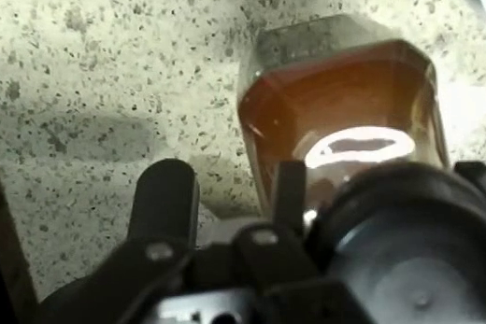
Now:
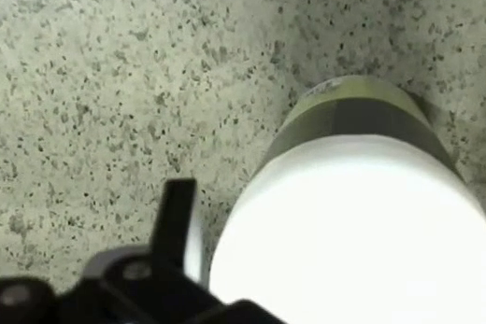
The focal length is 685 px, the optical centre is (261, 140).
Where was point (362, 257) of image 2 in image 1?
out of view
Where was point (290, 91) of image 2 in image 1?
out of view
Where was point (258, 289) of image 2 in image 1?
out of view
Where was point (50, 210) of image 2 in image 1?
out of view
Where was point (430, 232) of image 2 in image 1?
out of view
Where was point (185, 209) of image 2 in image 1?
on the gripper
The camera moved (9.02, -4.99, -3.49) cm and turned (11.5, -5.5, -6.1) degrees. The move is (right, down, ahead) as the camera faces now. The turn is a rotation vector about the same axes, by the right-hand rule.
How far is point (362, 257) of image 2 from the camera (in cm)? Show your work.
Match in image 1: out of view, so can't triangulate
Depth by eye ≈ 19.1 cm
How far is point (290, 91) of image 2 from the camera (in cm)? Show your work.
Match in image 1: out of view, so can't triangulate
Depth by eye ≈ 39.3 cm
